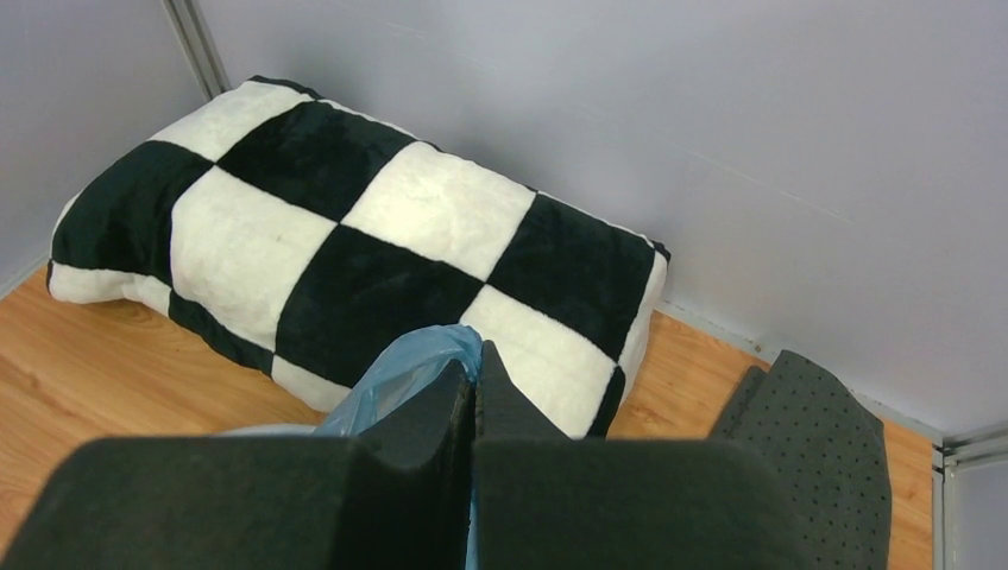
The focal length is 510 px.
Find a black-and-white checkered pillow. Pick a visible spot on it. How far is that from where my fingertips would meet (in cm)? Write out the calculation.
Where the fingertips would meet: at (478, 349), depth ≈ 14.9 cm
Black-and-white checkered pillow: at (291, 226), depth ≈ 47.7 cm
Forward = object depth − fingertip depth = 47.7 − 14.9 = 32.8 cm
Right of the fingertips ≈ -18.8 cm
Down from the fingertips ≈ -7.2 cm
Straight-line distance = √(forward² + right² + down²) = √(32.8² + (-18.8)² + (-7.2)²) = 38.5 cm
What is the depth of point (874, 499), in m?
0.58
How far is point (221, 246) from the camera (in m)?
0.47
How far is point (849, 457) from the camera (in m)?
0.59
